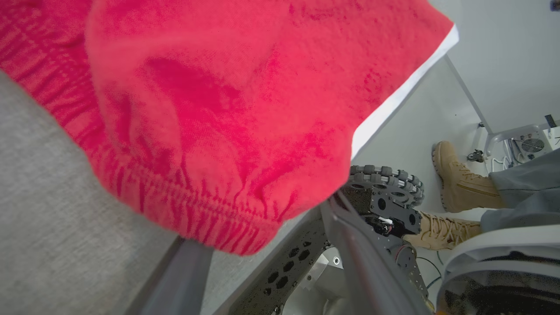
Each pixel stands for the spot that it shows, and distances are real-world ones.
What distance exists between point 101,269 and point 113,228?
0.017 meters

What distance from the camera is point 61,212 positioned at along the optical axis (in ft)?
0.263

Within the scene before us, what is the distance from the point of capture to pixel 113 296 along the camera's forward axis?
0.087m

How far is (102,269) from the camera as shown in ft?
0.283

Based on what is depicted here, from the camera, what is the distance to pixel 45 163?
0.078 m

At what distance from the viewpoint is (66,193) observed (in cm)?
8.2

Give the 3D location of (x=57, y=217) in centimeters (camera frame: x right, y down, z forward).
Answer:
(-8.7, 1.9, 7.9)

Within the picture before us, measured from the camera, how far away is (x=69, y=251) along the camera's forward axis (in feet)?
0.264

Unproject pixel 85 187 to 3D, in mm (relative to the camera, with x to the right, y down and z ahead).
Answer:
(-80, 8, 85)

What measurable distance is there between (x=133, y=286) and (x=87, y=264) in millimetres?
20

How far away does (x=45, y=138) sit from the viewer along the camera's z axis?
0.078 metres

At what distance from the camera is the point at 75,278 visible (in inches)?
3.18

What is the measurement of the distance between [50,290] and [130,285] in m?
0.027

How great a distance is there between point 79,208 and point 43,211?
11 millimetres

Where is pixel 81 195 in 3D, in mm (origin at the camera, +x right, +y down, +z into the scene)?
(-81, 11, 84)

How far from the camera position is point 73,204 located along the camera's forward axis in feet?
0.271
